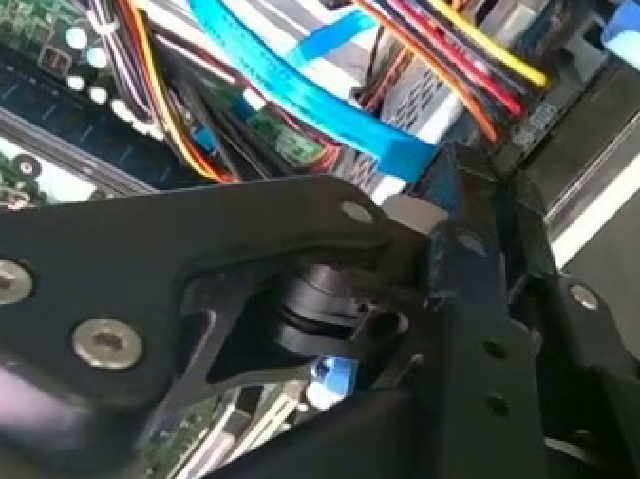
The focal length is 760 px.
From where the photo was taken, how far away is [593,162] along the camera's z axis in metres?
0.15

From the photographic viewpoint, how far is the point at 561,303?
0.383 ft

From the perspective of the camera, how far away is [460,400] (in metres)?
0.08

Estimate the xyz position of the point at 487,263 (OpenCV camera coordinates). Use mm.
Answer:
(25, 4, 112)

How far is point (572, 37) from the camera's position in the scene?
0.461 feet

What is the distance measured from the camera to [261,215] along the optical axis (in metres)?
0.10

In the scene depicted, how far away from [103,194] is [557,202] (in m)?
0.24

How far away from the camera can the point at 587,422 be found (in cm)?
9.4

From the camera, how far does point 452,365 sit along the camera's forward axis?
8.2cm

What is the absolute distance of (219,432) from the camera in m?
0.32

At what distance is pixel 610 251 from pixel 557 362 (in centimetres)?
16.8

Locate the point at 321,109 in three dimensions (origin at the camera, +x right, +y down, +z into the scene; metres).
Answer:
(0.001, -0.026, 0.151)

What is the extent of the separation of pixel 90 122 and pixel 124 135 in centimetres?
1.3

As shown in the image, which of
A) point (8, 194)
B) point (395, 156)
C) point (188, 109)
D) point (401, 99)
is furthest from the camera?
point (8, 194)

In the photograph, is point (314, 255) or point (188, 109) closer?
point (314, 255)

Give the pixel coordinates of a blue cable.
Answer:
(283, 54)

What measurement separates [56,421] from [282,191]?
1.90 inches

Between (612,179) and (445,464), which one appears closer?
(445,464)
